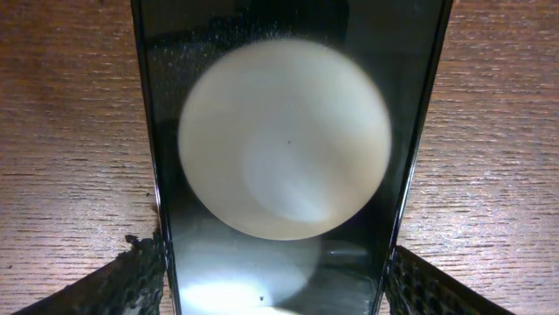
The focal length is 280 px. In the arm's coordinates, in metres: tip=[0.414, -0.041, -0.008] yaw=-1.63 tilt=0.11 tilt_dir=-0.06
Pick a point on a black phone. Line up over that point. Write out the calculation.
Black phone: pixel (238, 271)
Going straight down, the gripper lands at: (277, 257)
Offset right in the picture ≈ -0.014 m
Offset up in the picture ≈ -0.006 m
Picture right, in the arm's axes = (cos(yaw), sin(yaw)) = (cos(-1.63), sin(-1.63)) = (-0.059, -0.998)
Picture up, in the arm's axes = (-sin(yaw), cos(yaw)) = (0.998, -0.059)
Move = offset right × picture right + offset up × picture up = -0.014 × (-0.059, -0.998) + (-0.006) × (0.998, -0.059) = (-0.005, 0.014) m
Goal = tip + move = (0.414, -0.041) + (-0.005, 0.014) = (0.409, -0.027) m
Distance to move = √((-0.005)² + 0.014²) = 0.015 m
Lined up to begin with (within 0.02 m)? 0.015 < 0.02, so yes
